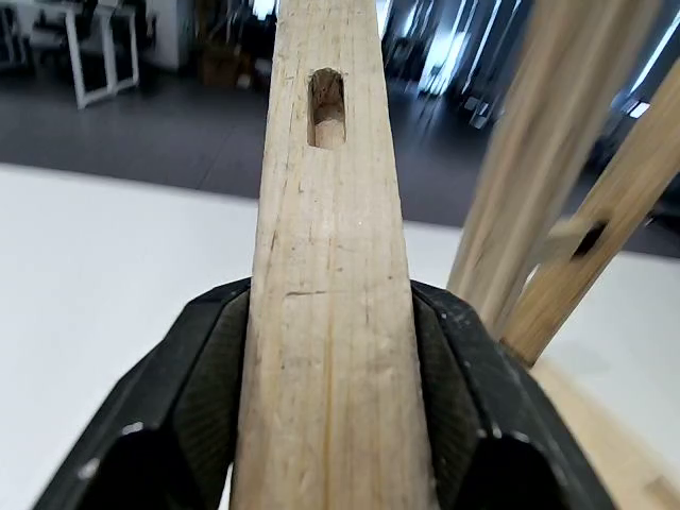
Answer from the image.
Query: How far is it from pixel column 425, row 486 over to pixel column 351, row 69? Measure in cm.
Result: 12.7
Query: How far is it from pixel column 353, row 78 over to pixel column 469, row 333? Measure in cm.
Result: 9.8
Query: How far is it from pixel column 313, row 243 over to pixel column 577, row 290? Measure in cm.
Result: 24.2
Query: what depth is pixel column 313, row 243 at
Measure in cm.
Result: 8.8
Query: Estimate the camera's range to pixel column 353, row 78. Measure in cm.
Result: 11.5
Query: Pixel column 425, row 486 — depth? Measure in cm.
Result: 6.4
